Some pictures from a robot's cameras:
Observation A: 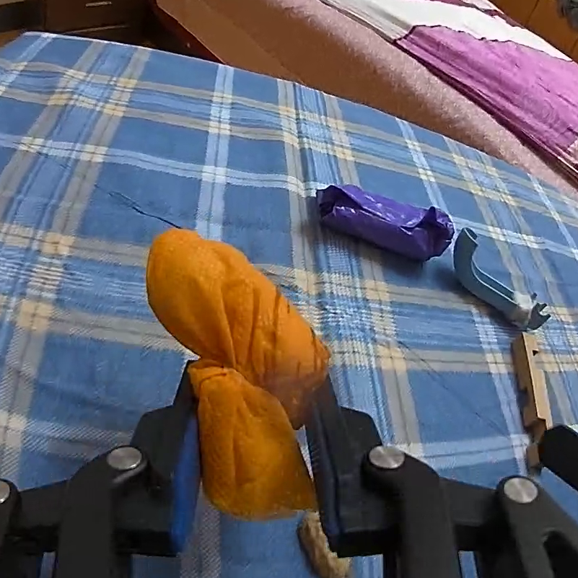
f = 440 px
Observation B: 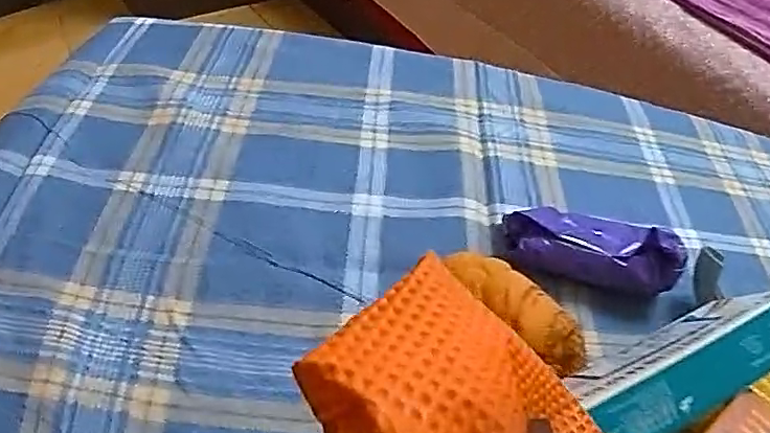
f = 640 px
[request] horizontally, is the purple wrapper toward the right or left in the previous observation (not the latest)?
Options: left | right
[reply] right
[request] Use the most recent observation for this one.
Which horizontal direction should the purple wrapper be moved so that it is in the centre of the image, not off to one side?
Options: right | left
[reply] left
